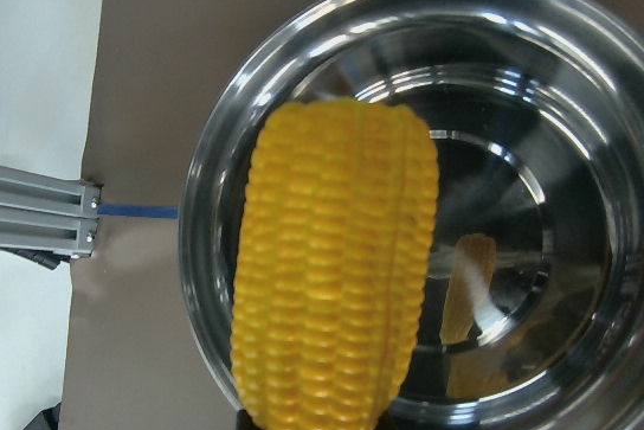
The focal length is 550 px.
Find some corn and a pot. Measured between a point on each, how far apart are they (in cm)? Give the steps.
Corn: at (343, 303), depth ~ 12.5 cm
Pot: at (548, 114), depth ~ 28.4 cm
Offset across the image ~ 15.1 cm
Depth offset = 28.4 - 12.5 = 15.9 cm
Straight-line distance = sqrt(offset across the image**2 + depth offset**2) = sqrt(15.1**2 + 15.9**2) = 21.9 cm
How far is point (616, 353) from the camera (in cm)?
22.7
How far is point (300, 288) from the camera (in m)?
0.127
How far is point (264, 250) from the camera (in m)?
0.131
